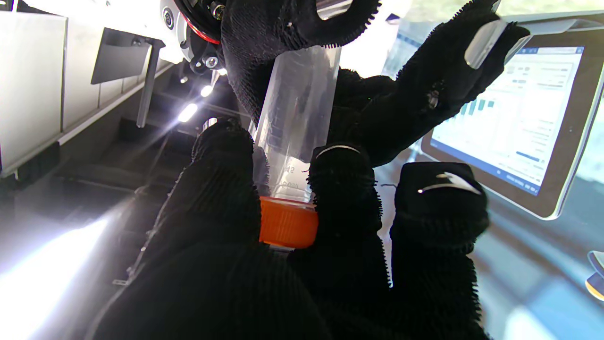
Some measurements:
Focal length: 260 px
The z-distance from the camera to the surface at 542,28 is five hundred eighty-eight millimetres.
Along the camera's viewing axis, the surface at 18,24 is two thousand one hundred seventy millimetres out.
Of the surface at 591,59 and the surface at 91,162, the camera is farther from the surface at 91,162.
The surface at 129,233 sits two thousand eight hundred five millimetres from the camera.
